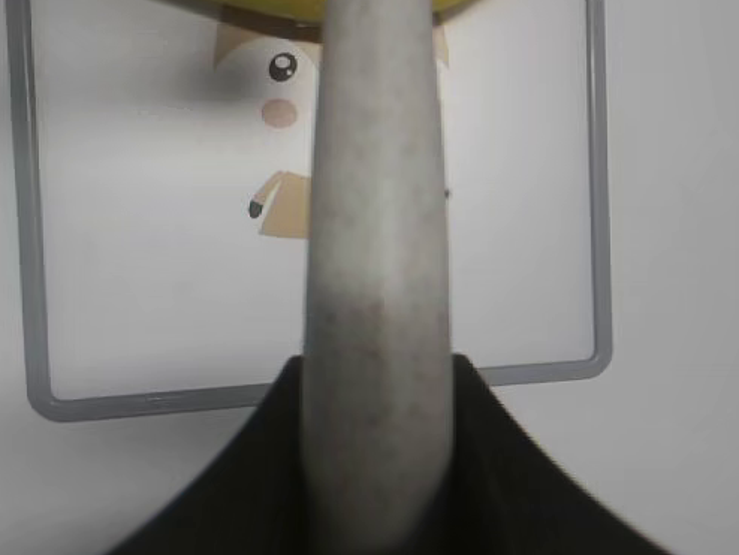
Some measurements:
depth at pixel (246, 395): 28.1 cm
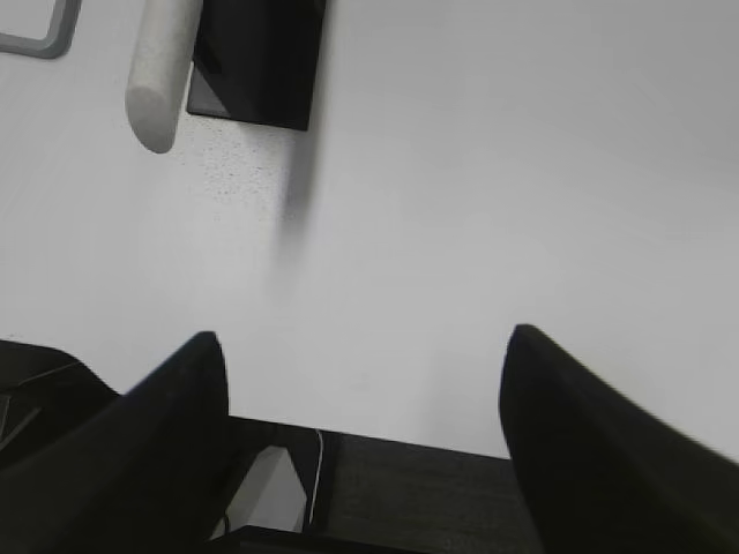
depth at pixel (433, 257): 36.2 cm
